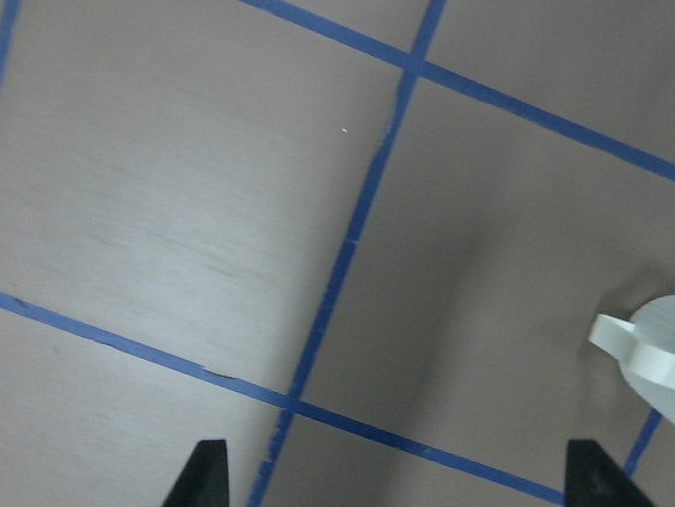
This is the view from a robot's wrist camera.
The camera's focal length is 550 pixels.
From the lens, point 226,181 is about 0.40m away.
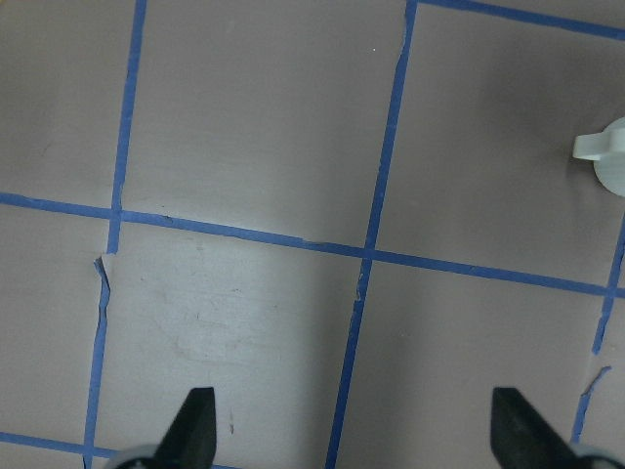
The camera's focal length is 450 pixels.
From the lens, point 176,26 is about 0.41m away.
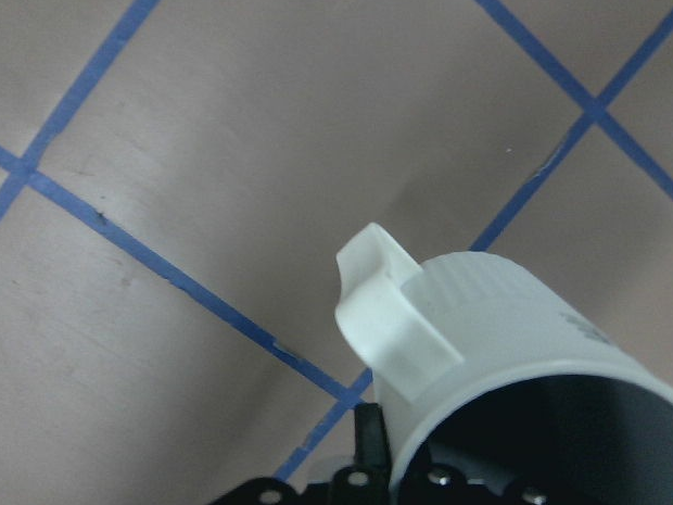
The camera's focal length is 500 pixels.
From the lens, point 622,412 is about 0.15m away.
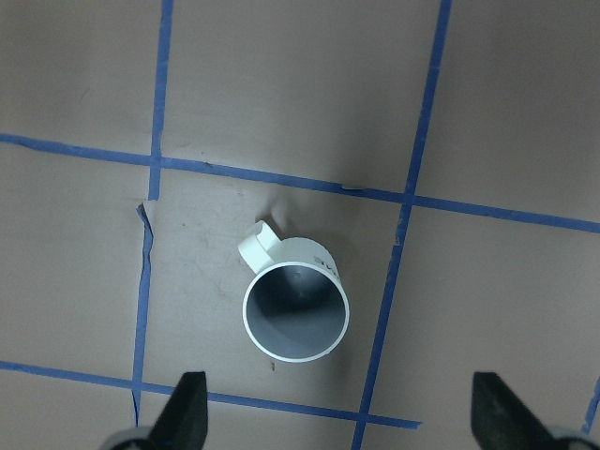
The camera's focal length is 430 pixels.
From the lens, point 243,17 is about 0.37m away.
